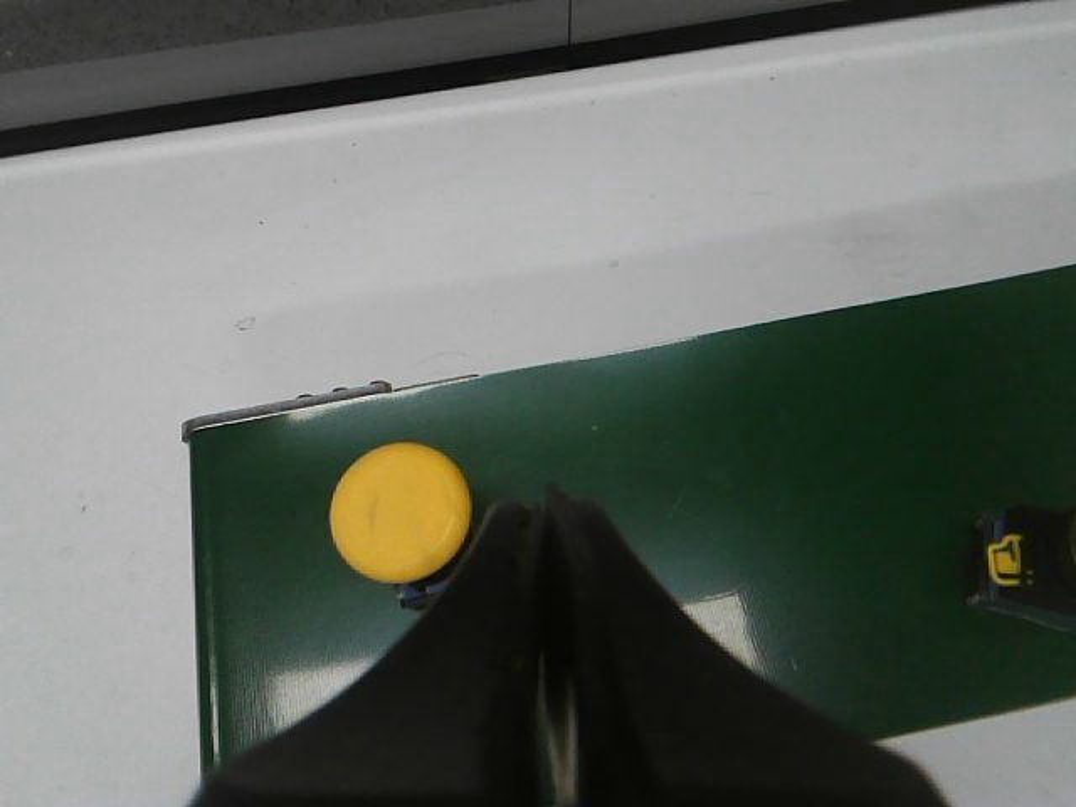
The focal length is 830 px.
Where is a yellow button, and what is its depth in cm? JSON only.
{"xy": [400, 500], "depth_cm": 25.9}
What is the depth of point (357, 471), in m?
0.266
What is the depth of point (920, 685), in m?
0.272
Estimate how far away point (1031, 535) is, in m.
0.271
